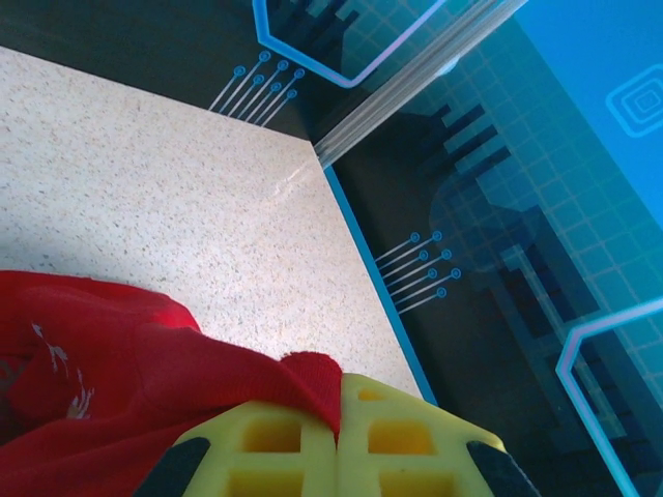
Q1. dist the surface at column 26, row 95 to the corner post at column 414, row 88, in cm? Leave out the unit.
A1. 57.6

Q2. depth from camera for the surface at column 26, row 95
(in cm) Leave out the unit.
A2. 42.0

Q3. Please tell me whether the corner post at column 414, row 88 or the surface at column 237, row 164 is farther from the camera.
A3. corner post at column 414, row 88

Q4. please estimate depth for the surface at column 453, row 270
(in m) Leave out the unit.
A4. 0.696

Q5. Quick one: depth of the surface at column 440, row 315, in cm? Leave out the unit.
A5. 71.0

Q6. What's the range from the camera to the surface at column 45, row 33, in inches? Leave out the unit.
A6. 17.1

